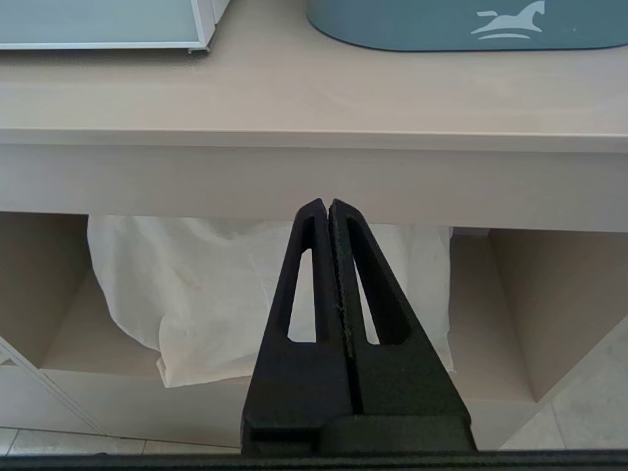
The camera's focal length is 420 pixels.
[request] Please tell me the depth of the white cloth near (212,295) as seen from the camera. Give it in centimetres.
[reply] 62.7 centimetres.
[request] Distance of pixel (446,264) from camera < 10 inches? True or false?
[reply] False.
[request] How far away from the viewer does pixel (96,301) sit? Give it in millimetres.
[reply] 782 millimetres.
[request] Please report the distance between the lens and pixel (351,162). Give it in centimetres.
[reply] 32.1 centimetres.
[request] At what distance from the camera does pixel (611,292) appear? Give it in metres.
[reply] 0.513 metres.
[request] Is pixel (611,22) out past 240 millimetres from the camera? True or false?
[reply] True.
